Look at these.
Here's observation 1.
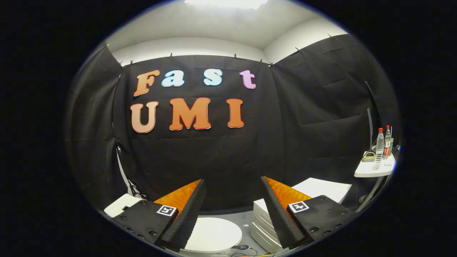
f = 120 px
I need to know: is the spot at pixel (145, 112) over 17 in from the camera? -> yes
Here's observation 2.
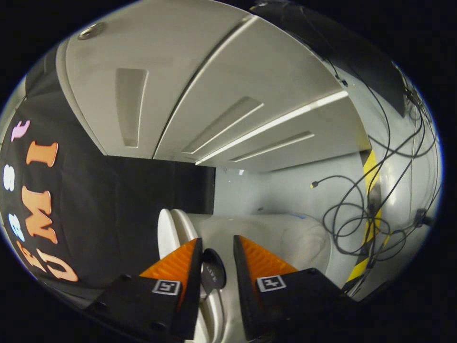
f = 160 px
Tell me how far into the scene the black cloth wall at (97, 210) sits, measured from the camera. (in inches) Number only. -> 27.1
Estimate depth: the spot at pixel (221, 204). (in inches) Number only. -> 41.4
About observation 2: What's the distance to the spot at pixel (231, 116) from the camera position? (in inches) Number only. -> 6.5
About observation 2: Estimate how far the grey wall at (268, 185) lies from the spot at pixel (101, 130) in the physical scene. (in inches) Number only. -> 23.7
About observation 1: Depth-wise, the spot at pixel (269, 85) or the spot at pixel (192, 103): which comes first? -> spot at pixel (192, 103)
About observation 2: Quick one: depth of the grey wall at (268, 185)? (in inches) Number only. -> 24.9
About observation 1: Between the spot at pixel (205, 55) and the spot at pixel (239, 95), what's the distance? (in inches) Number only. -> 30.1
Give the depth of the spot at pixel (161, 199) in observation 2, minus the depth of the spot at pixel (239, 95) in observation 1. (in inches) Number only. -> -7.8
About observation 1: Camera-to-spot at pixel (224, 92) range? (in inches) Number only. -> 45.1
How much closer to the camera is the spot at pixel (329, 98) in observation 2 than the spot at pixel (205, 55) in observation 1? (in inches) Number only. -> 40.1
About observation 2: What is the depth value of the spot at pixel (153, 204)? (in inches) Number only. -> 37.5
